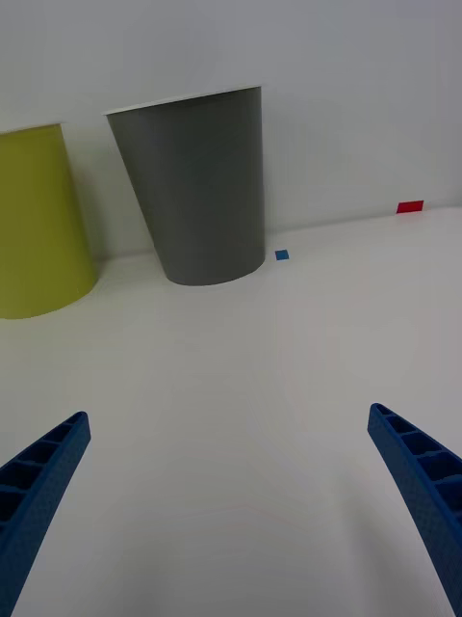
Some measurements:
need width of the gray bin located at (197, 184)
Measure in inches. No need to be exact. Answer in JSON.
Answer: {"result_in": 7}
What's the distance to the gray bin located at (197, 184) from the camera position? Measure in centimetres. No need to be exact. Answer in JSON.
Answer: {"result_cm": 45}
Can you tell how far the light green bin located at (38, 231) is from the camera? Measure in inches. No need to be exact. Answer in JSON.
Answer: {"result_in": 19}
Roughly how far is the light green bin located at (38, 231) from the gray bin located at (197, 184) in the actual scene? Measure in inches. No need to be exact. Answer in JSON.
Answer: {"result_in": 8}
